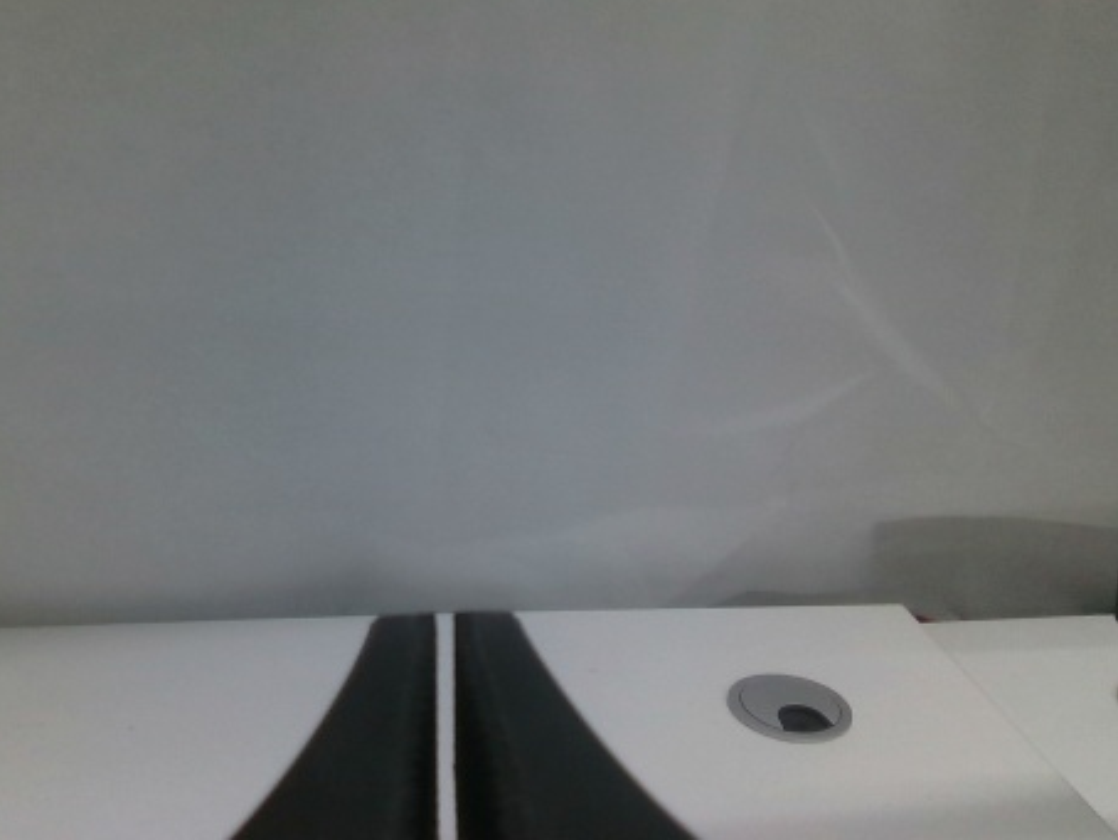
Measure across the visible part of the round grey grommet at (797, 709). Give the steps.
True size ≈ 5.9 cm
Edges: (727, 700), (852, 716)
Size in pixels = √((852 − 727)² + (716 − 700)²) = 126 px
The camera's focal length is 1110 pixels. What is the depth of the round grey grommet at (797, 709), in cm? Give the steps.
Distance from the camera = focal length × true size / size in pixels = 1110 × 5.9 / 126 = 52.0 cm
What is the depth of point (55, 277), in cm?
58.0
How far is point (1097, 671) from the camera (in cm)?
60.4
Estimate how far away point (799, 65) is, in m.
0.58
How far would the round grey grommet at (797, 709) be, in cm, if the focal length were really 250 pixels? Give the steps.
Distance from the camera = focal length × true size / size in pixels = 250 × 5.9 / 126 = 11.7 cm
